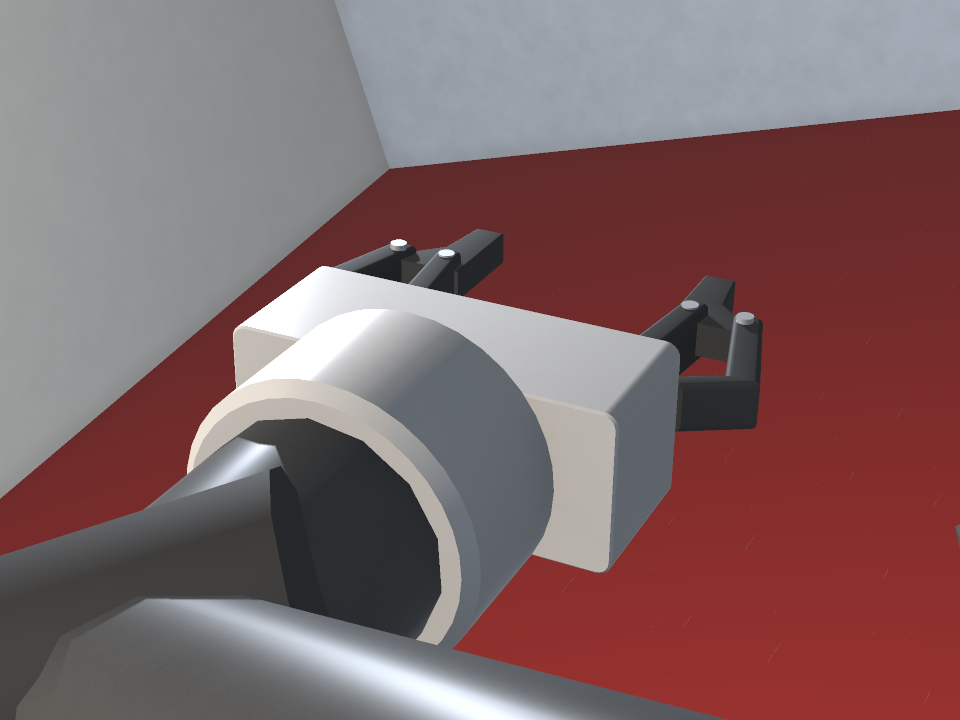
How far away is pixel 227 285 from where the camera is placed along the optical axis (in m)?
3.537

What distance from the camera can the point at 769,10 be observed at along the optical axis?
134.77 inches

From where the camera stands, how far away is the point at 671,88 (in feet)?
11.833

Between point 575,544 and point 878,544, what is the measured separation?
71.21 inches

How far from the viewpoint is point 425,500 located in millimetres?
353

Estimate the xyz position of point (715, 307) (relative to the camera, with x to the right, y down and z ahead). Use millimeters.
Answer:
(62, -14, 462)

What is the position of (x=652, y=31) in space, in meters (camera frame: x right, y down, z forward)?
(0.351, -0.669, 3.561)

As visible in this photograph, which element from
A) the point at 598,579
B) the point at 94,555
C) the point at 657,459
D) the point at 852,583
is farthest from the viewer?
the point at 598,579

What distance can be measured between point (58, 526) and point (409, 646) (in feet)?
8.879

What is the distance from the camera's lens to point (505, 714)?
0.192 m

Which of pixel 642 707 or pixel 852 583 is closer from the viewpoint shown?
pixel 642 707

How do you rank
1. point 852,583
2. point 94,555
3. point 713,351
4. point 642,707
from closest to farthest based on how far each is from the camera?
point 642,707
point 94,555
point 713,351
point 852,583

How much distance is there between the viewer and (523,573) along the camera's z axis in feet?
7.571

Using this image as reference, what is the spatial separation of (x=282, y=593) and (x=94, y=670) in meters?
0.032

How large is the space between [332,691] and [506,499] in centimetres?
15.1

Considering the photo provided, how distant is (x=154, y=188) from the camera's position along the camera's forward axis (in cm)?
336.1

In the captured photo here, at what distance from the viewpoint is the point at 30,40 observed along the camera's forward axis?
3.097 metres

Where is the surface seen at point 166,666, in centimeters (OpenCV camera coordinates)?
(-4.5, 4.4, 25.1)

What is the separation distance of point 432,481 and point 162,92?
123.77 inches

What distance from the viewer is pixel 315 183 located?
3.799 m

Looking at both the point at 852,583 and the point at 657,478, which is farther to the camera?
the point at 852,583

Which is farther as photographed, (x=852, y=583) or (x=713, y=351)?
(x=852, y=583)

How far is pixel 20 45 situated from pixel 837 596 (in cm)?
179.7
